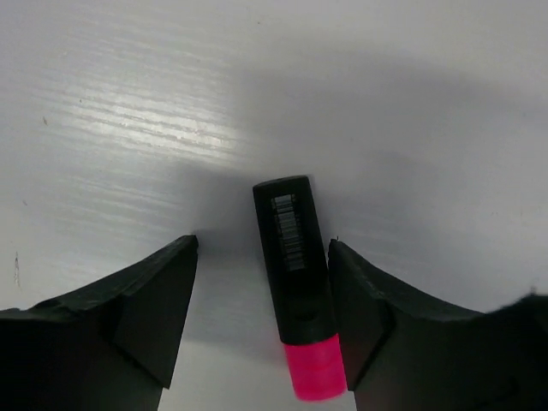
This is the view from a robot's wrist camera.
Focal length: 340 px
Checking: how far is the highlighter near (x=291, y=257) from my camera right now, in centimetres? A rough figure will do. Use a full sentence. The highlighter near (x=291, y=257) has a depth from the camera of 14 centimetres.
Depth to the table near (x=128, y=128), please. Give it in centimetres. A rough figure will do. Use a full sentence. In this image, the depth of the table near (x=128, y=128) is roughly 14 centimetres.
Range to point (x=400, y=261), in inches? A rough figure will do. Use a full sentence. From the lens, point (x=400, y=261) is about 6 inches away.
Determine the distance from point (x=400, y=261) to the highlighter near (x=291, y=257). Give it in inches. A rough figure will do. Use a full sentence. distance from point (x=400, y=261) to the highlighter near (x=291, y=257) is roughly 2 inches
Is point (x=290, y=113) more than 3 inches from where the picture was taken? Yes
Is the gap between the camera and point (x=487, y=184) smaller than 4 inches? No
